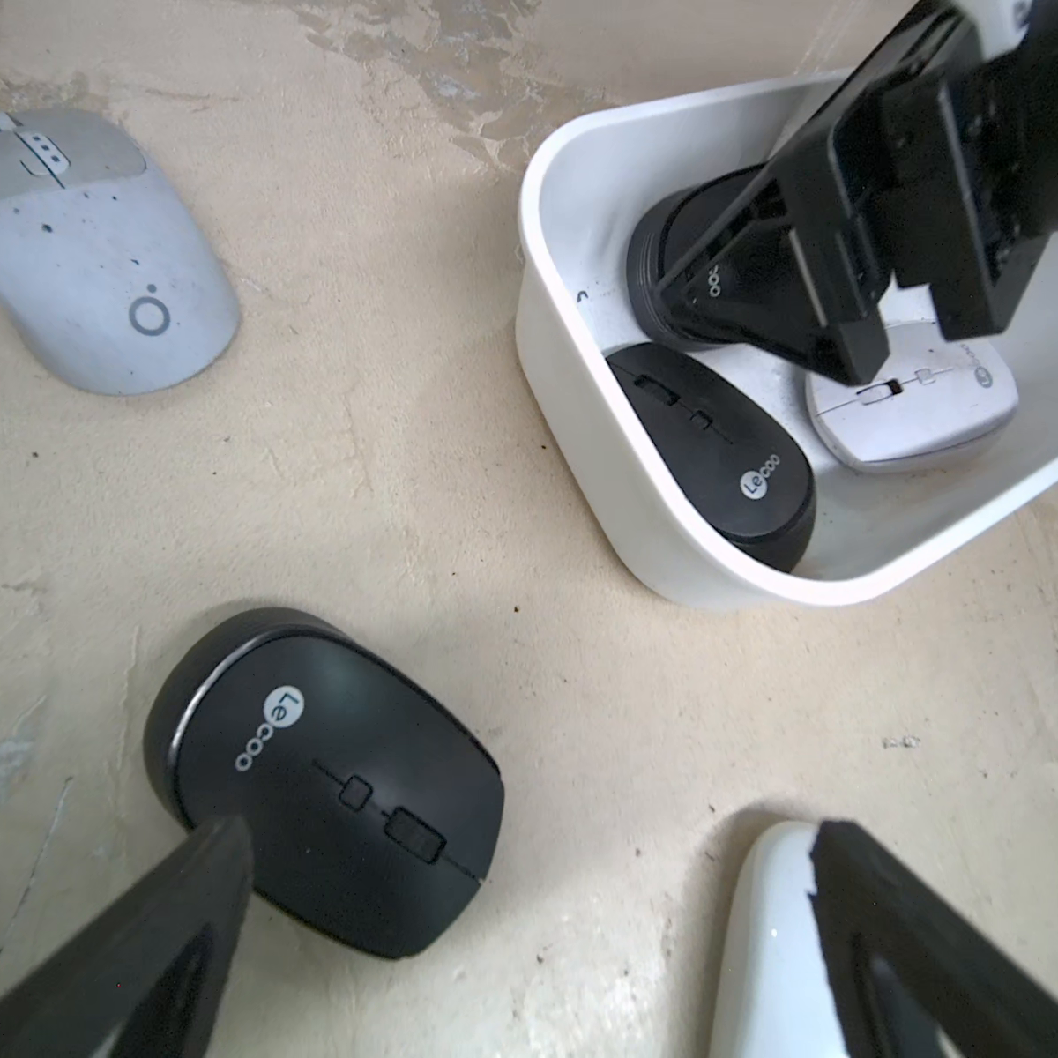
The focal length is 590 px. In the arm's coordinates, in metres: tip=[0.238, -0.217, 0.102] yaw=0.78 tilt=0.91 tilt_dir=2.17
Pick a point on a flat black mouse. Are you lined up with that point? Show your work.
Flat black mouse: pixel (718, 466)
Going straight down, the gripper lands at: (480, 829)
Offset right in the picture: about 0.072 m
Offset up in the picture: about 0.100 m
Picture right, in the arm's axes = (cos(yaw), sin(yaw)) = (cos(0.78), sin(0.78)) = (0.711, 0.703)
Picture up, in the arm's axes = (-sin(yaw), cos(yaw)) = (-0.703, 0.711)
Move = offset right * picture right + offset up * picture up = 0.072 * (0.711, 0.703) + 0.100 * (-0.703, 0.711) = (-0.019, 0.122) m
New position = tip + move = (0.238, -0.217) + (-0.019, 0.122) = (0.219, -0.095) m
Distance to move = sqrt((-0.019)^2 + 0.122^2) = 0.123 m
Lined up (within 0.02 m)? 0.123 >= 0.02, so no
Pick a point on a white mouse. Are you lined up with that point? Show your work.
White mouse: pixel (918, 412)
Going straight down, the gripper lands at: (480, 829)
Offset right in the picture: about 0.165 m
Offset up in the picture: about 0.136 m
Picture right, in the arm's axes = (cos(yaw), sin(yaw)) = (cos(0.78), sin(0.78)) = (0.711, 0.703)
Picture up, in the arm's axes = (-sin(yaw), cos(yaw)) = (-0.703, 0.711)
Move = offset right * picture right + offset up * picture up = 0.165 * (0.711, 0.703) + 0.136 * (-0.703, 0.711) = (0.022, 0.213) m
New position = tip + move = (0.238, -0.217) + (0.022, 0.213) = (0.260, -0.004) m
Distance to move = sqrt(0.022^2 + 0.213^2) = 0.214 m
Lined up (within 0.02 m)? 0.214 >= 0.02, so no
